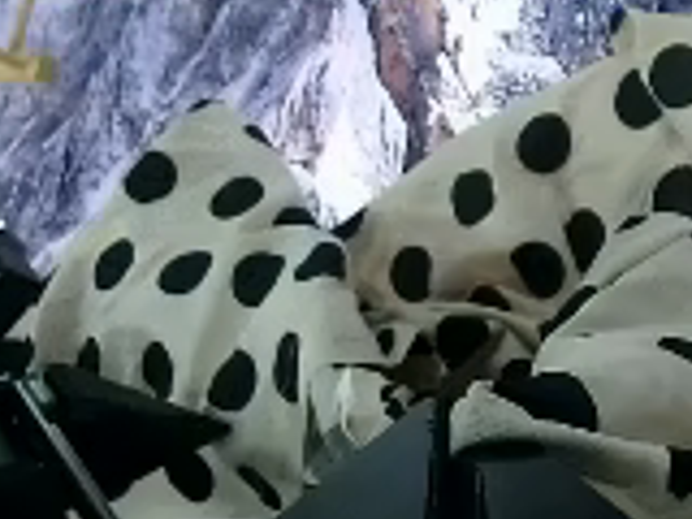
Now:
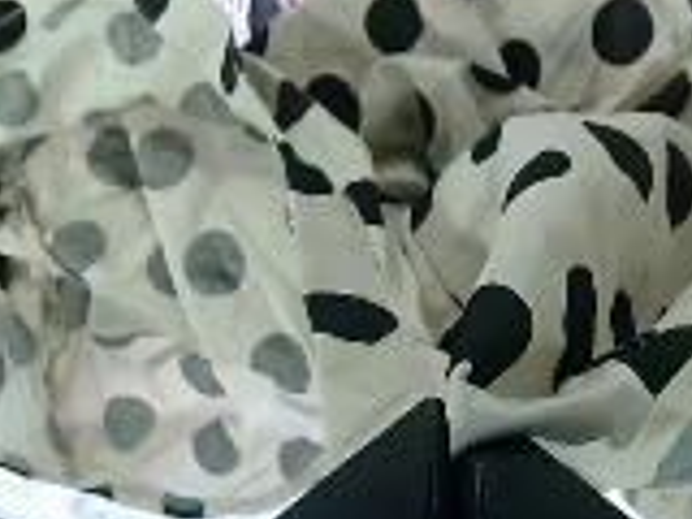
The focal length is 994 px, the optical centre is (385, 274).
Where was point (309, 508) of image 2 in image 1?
on the gripper
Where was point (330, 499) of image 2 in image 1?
on the gripper
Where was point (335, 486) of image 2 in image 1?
on the gripper
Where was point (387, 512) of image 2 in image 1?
on the gripper
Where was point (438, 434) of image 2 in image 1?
on the gripper
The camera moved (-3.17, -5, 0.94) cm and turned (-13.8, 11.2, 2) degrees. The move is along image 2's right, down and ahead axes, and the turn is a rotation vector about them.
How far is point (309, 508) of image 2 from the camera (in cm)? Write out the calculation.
Match in image 1: it moves with the camera, so can't triangulate
Depth ≈ 12.0 cm
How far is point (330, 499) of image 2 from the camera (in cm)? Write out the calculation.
Match in image 1: it moves with the camera, so can't triangulate
Depth ≈ 12.2 cm
